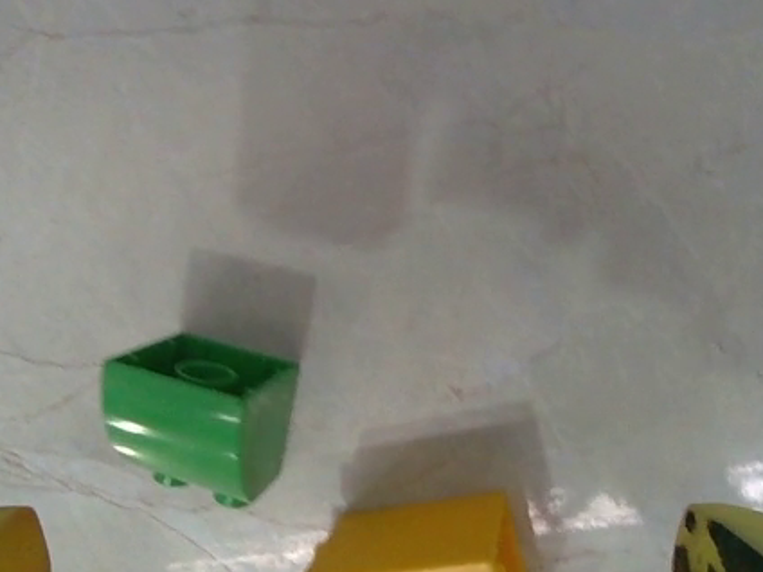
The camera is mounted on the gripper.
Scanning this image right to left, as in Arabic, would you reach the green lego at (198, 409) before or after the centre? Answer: After.
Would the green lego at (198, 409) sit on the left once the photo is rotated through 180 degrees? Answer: No.
